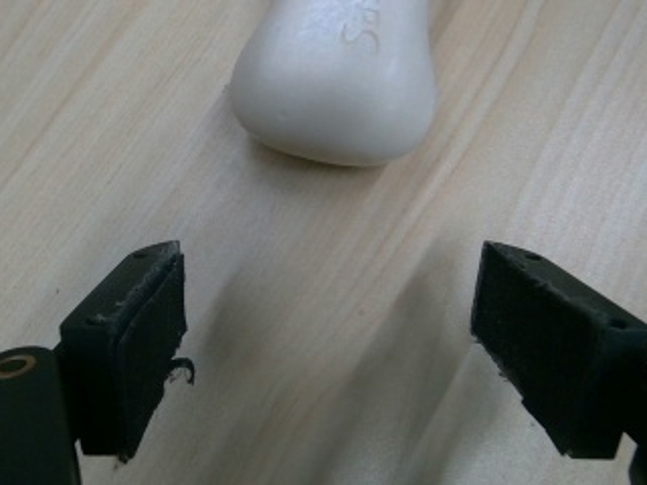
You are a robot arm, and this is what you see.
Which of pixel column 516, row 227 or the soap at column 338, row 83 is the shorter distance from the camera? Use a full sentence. The nearer to the camera, of pixel column 516, row 227 and the soap at column 338, row 83, is the soap at column 338, row 83.
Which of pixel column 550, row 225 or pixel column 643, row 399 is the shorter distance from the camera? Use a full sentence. The nearer to the camera, of pixel column 550, row 225 and pixel column 643, row 399, is pixel column 643, row 399.
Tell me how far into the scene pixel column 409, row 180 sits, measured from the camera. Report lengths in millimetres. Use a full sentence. In this image, the depth of pixel column 409, row 180 is roughly 128 millimeters.
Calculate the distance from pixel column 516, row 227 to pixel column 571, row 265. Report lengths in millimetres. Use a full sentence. A straight line from pixel column 516, row 227 to pixel column 571, row 265 would be 18 millimeters long.
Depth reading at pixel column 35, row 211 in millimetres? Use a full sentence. Pixel column 35, row 211 lies at roughly 123 millimeters from the camera.
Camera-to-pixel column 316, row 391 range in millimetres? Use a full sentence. The distance from the camera to pixel column 316, row 391 comes out to 116 millimeters.
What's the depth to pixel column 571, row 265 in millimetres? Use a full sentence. Along the camera's viewing axis, pixel column 571, row 265 is 124 millimeters out.
